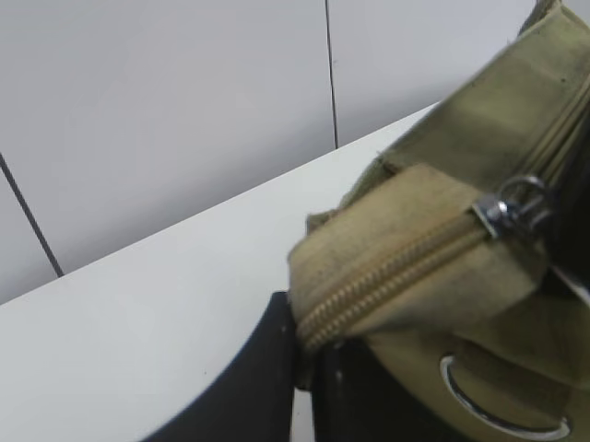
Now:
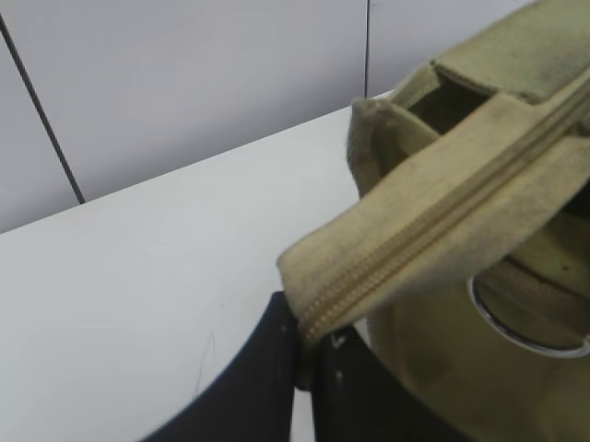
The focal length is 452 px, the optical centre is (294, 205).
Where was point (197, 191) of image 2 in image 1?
[175, 255]
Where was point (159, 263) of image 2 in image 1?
[139, 336]
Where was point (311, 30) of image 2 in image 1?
[277, 91]
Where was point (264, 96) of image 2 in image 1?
[237, 155]
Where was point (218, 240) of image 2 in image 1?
[198, 306]
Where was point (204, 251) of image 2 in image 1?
[184, 319]
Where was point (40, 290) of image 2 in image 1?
[17, 374]
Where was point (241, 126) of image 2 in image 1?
[216, 186]
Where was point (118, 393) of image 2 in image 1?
out of view
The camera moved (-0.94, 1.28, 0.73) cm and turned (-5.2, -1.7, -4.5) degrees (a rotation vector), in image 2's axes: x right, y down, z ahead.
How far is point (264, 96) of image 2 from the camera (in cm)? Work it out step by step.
Match in image 1: (237, 155)
Lens distortion: small
Without the rotation = (237, 155) rotated by (5.2, 1.7, 4.5) degrees = (256, 109)
Disparity in y = 109 - 96 = 13 px
Pixels from centre = 109 - 205 = -96 px
Depth = (focal length · move down - pixels from centre · move ahead) / disparity = (452 · 1.28 - (-96) · 0.73) / 13 = (578.56 - (-70.08)) / 13 = 648.64 / 13 = 49.9 cm
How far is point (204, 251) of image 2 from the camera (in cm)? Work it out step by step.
Match in image 1: (184, 319)
Lens distortion: small
Without the rotation = (184, 319) rotated by (5.2, 1.7, 4.5) degrees = (193, 267)
Disparity in y = 267 - 251 = 16 px
Pixels from centre = 267 - 205 = 62 px
Depth = (focal length · move down - pixels from centre · move ahead) / disparity = (452 · 1.28 - 62 · 0.73) / 16 = (578.56 - 45.26) / 16 = 533.3 / 16 = 33.3 cm
